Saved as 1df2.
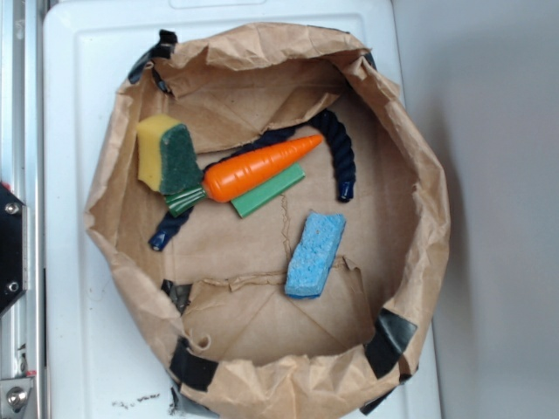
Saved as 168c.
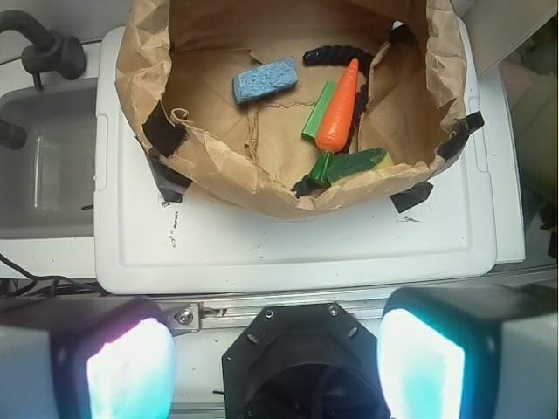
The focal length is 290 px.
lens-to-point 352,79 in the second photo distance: 26.6 centimeters
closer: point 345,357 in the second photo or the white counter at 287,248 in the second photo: point 345,357 in the second photo
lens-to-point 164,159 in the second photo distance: 19.1 centimeters
